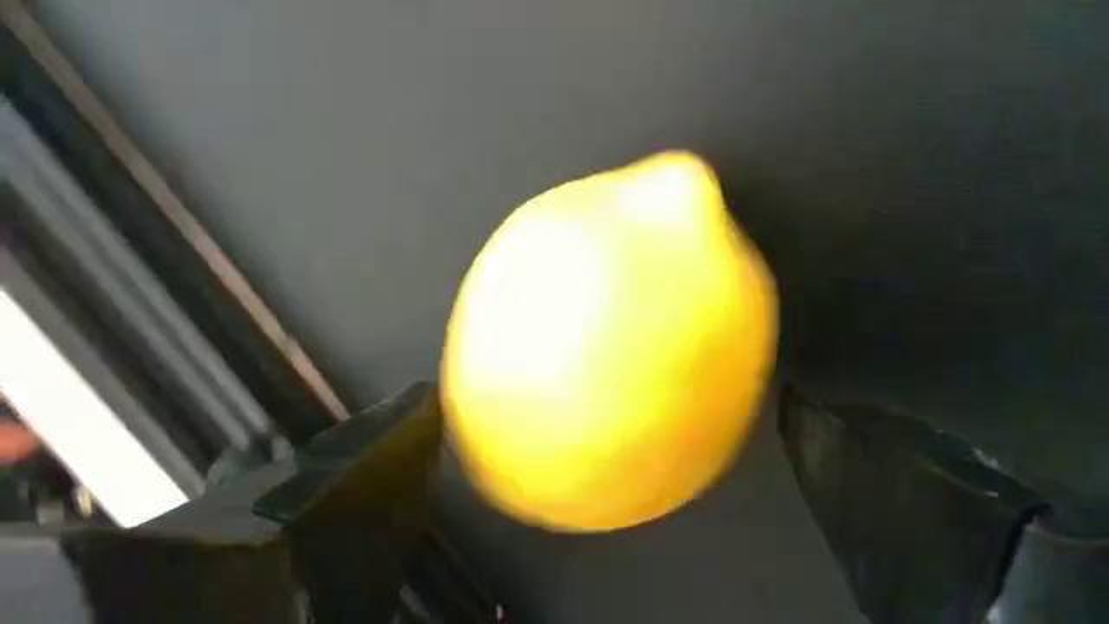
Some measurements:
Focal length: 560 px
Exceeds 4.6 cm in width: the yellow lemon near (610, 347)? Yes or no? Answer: yes
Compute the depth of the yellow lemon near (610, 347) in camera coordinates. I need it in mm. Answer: 81 mm
